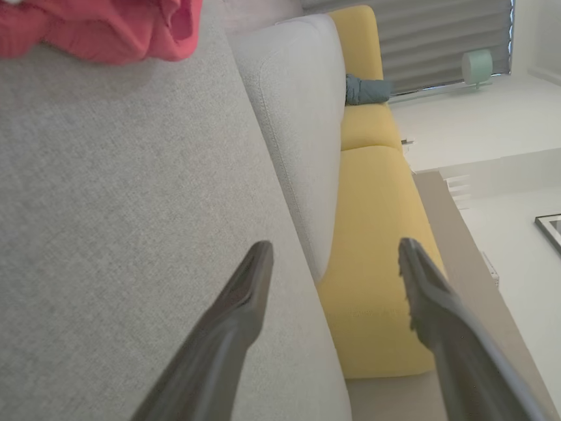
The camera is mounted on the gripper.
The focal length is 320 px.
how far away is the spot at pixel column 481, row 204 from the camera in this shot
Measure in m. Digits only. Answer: 1.88
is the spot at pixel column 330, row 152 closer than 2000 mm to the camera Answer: Yes.
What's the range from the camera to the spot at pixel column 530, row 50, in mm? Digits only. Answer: 2982
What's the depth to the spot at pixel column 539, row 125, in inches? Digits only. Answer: 78
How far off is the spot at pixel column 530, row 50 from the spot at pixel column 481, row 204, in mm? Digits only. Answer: 2410
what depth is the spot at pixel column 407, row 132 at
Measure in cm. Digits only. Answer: 253
